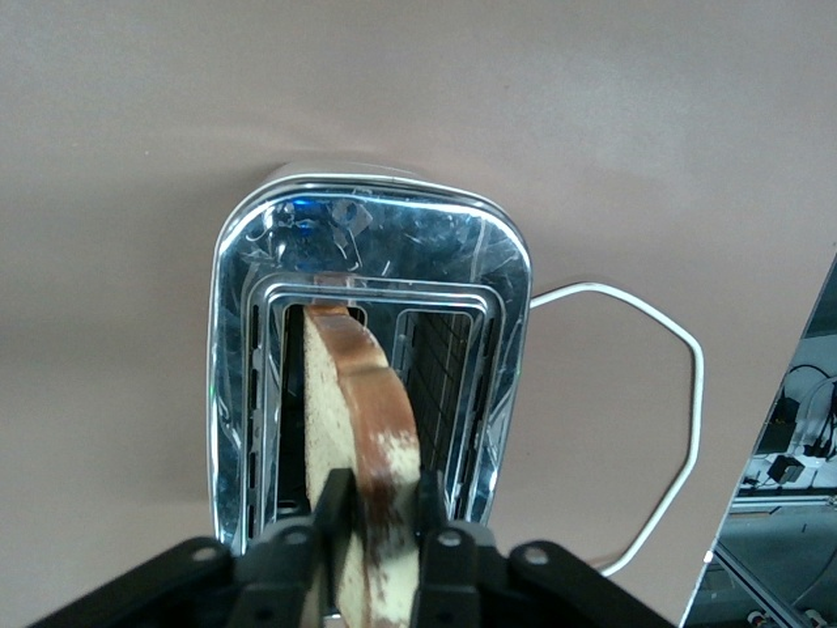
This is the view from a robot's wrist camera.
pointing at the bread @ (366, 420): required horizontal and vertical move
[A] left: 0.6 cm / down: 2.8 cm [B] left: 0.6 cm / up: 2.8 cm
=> B
